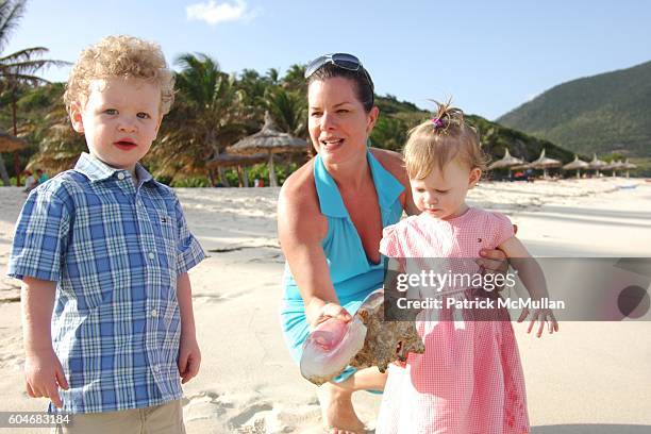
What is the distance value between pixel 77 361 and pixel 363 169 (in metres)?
1.35

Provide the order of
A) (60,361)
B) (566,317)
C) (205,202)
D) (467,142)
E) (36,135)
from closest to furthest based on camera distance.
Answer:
(60,361), (467,142), (566,317), (205,202), (36,135)

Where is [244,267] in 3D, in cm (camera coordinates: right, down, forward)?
(-74, 46, 489)

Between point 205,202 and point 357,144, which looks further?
point 205,202

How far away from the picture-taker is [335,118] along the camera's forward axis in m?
2.08

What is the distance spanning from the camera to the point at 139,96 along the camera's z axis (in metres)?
1.54

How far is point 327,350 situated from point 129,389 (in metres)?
0.53

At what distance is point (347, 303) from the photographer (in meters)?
2.25

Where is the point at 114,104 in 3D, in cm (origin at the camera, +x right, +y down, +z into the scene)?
(-59, -31, 150)

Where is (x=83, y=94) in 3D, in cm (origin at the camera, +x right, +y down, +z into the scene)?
(-70, -36, 155)

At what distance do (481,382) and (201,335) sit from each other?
182 cm

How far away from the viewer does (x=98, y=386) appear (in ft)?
4.55

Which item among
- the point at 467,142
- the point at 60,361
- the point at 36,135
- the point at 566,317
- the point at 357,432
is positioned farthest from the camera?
the point at 36,135

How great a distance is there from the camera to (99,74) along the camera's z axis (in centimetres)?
152

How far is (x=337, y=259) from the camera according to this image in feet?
7.34

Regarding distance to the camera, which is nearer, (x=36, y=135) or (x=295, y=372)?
(x=295, y=372)

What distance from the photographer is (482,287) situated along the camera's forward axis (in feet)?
5.50

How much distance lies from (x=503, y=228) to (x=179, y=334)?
3.46 ft

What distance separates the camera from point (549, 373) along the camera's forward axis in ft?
8.06

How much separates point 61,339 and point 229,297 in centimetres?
245

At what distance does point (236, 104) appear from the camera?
25.2m

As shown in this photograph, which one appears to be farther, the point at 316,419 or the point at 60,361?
the point at 316,419

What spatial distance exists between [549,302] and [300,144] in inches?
724
